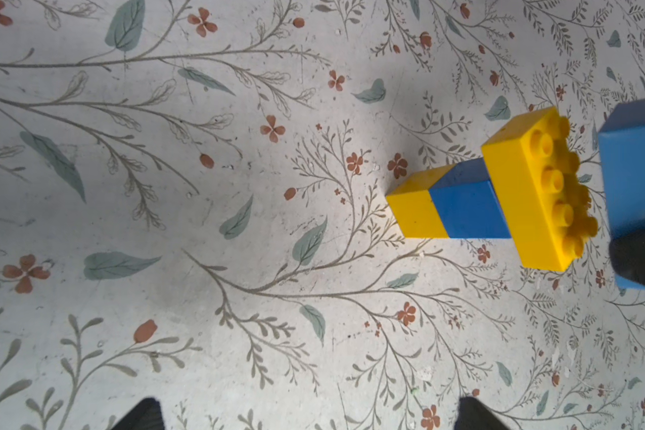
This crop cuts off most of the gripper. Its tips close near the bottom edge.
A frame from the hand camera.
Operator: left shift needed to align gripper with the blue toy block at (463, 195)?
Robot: Nope
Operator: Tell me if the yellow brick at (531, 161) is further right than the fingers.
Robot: Yep
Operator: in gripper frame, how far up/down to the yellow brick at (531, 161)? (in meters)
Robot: Up: 0.045 m
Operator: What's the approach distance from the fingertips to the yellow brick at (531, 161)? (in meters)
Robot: About 0.074 m
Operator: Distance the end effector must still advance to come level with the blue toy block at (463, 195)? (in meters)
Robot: About 0.101 m
